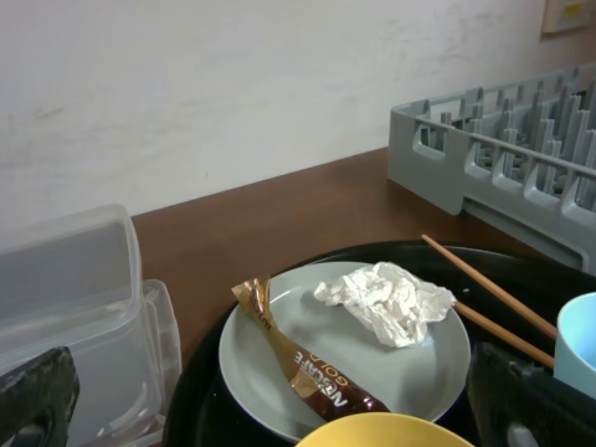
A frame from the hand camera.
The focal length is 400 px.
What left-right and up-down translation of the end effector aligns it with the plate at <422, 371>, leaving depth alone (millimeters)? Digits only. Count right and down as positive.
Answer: [109, 155]
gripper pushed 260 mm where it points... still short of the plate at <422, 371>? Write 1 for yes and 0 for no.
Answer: 0
